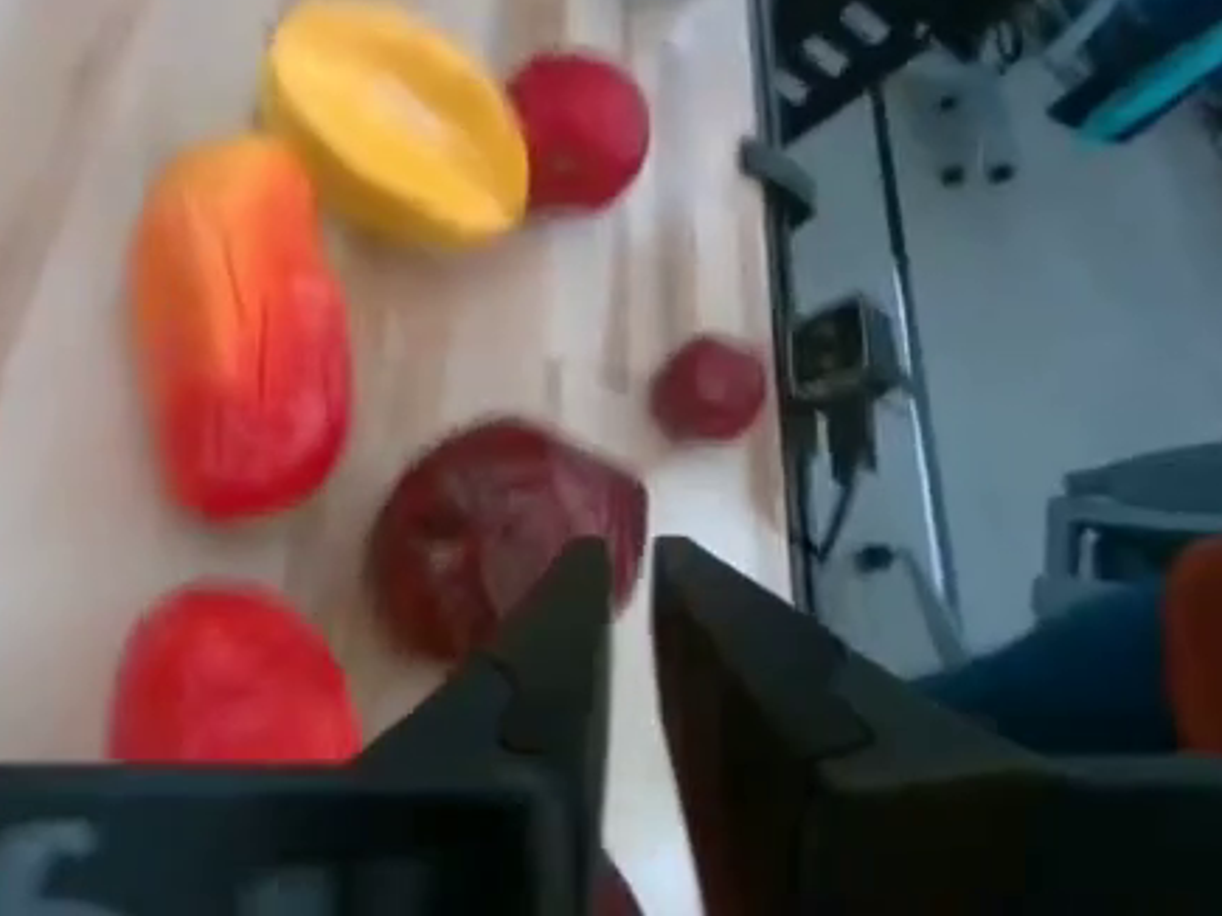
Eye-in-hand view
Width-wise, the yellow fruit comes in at 7.0 cm.
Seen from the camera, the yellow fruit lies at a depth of 30.2 cm.
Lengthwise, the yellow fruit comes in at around 9.8 cm.
